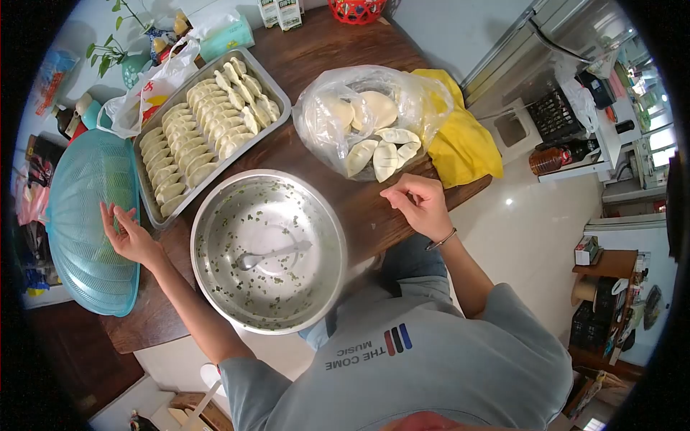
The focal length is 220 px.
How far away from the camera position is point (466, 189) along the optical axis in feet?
1.215

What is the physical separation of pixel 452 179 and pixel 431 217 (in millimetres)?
102

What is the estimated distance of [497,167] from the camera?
341mm

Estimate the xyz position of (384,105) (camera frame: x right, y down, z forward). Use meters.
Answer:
(0.064, -0.179, 0.358)

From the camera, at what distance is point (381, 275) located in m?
0.502

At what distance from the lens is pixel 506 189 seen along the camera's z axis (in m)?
1.143

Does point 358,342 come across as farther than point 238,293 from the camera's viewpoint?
No

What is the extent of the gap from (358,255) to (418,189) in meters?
0.165

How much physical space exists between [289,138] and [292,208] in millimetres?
123

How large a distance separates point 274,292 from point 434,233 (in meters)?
0.275

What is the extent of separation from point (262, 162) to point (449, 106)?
0.315m

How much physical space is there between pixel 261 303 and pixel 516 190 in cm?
155.0

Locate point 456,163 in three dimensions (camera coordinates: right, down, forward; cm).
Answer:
(19.3, -7.7, 35.5)

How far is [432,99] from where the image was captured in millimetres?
290

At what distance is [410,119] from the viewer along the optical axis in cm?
34.7

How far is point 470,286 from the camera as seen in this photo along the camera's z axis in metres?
0.317

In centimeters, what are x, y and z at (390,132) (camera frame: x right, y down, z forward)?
(6.9, -12.0, 34.1)

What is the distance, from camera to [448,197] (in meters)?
0.374

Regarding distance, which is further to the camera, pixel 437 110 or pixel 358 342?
pixel 437 110

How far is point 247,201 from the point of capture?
1.072ft
